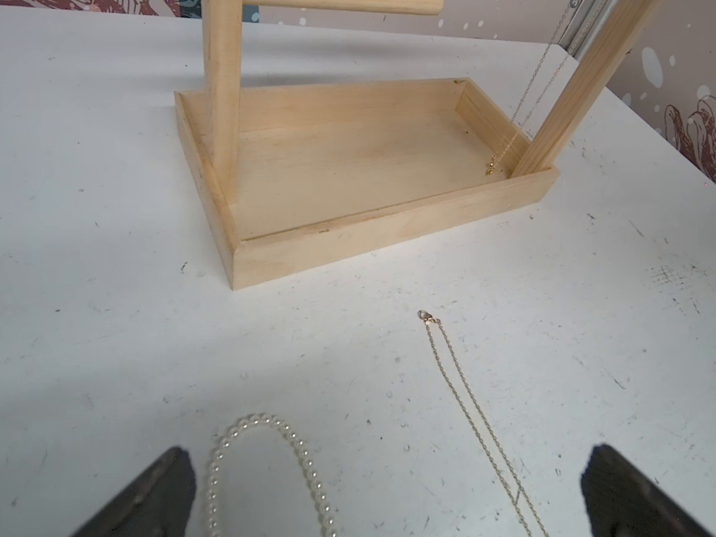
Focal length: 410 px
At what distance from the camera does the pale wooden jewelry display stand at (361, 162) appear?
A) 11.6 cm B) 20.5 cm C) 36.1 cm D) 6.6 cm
C) 36.1 cm
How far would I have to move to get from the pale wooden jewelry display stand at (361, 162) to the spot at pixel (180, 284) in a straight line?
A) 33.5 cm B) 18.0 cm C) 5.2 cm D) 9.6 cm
B) 18.0 cm
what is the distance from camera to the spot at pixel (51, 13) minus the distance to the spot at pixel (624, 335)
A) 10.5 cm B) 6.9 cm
B) 6.9 cm
